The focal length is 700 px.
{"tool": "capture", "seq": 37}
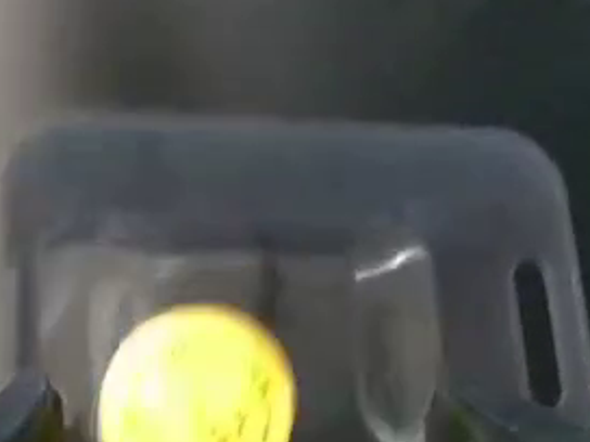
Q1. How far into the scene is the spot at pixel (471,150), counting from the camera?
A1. 10.7 in

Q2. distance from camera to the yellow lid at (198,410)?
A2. 6.8 in

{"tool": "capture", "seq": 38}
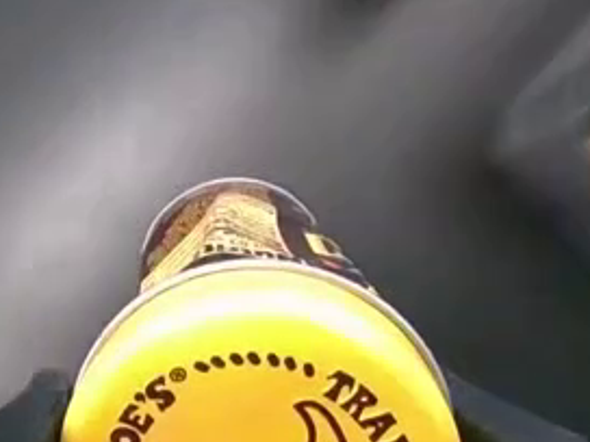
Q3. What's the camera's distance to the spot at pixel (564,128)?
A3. 13.8 in

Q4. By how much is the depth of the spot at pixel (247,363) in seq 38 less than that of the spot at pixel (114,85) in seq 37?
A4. 9.8 in

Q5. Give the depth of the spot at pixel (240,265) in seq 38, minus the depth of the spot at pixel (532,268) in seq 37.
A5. -8.0 in

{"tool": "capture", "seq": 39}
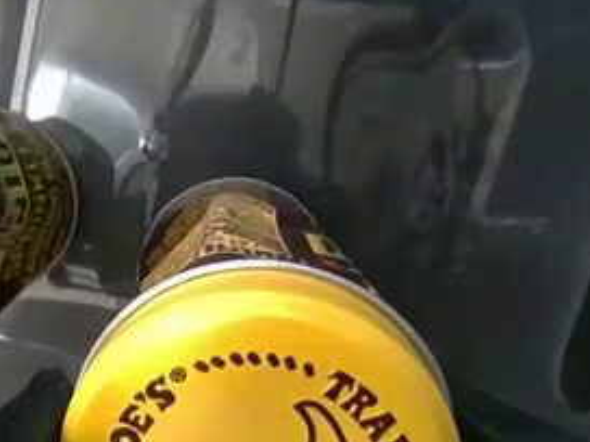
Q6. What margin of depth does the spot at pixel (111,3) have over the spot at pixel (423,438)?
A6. 4.2 in

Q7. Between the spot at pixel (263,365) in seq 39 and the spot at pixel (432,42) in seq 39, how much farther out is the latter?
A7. 4.8 in

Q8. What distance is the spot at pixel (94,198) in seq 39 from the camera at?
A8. 7.4 in

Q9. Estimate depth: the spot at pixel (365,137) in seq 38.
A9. 13.1 in

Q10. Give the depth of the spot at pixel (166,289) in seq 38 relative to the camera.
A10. 3.3 in

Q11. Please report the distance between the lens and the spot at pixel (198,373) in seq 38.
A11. 3.0 in

